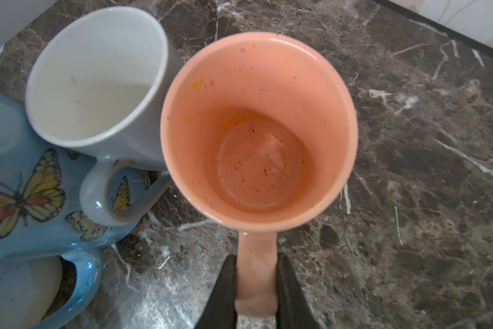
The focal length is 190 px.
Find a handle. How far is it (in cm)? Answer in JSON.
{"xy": [256, 303], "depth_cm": 7.7}
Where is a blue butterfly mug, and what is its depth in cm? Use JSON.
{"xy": [35, 223], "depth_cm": 9.9}
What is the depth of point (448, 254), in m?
0.145
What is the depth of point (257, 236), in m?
0.088
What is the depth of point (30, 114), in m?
0.098
